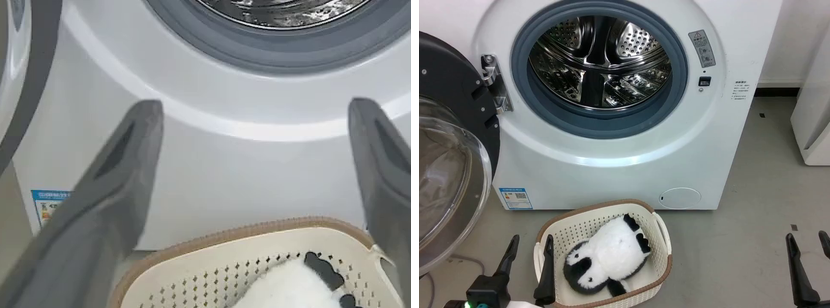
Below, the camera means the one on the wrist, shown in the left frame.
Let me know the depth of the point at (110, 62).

It's 50.4 centimetres away.

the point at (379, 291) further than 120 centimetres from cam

no

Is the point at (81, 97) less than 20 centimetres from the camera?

no

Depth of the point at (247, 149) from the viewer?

Approximately 55.8 centimetres.

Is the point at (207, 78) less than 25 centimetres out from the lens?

no

